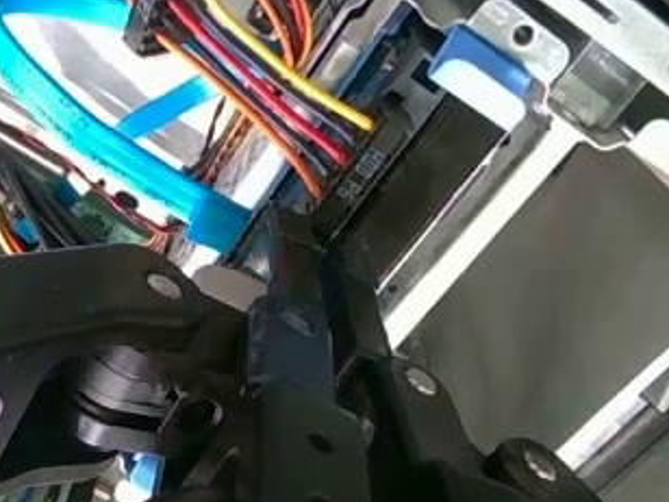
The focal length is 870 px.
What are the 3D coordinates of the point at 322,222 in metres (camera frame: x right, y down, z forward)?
(-0.002, -0.005, 0.161)

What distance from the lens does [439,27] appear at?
0.484 feet

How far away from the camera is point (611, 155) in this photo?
0.887 feet

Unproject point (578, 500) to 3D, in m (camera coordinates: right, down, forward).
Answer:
(0.032, 0.033, 0.115)

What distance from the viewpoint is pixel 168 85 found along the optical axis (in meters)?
0.308

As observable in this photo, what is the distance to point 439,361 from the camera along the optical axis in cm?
30.1

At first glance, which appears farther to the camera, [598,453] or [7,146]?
[7,146]

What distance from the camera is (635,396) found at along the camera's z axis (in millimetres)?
165

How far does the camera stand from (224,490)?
3.40 inches

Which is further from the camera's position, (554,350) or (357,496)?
(554,350)

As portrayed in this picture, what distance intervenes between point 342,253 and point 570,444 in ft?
0.202

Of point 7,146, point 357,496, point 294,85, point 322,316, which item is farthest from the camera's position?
point 7,146

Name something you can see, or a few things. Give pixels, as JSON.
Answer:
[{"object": "light blue data cable", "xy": [59, 105]}]

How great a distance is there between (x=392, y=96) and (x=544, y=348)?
110 mm

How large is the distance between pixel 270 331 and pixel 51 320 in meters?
0.033

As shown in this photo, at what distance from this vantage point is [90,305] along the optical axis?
0.321ft

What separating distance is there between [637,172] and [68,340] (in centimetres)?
19.2

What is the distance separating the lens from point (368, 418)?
0.391ft
